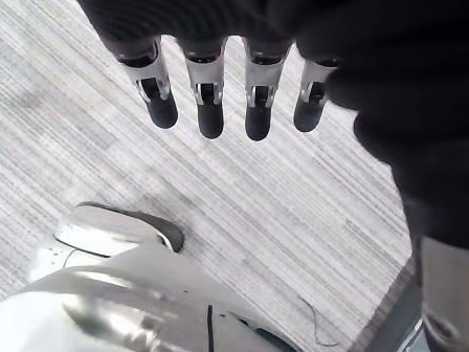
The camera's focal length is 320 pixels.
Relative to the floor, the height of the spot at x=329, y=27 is 54 cm.
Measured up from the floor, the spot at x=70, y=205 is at 0 cm.
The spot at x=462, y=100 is 55 cm above the floor.
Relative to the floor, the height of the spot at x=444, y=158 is 54 cm.
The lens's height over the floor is 59 cm.
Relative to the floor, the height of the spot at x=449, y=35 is 55 cm.
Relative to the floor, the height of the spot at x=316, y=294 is 0 cm.
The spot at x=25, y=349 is 47 cm above the floor.
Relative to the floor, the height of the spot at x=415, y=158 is 53 cm.
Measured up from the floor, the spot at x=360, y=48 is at 54 cm.
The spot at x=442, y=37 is 55 cm above the floor.
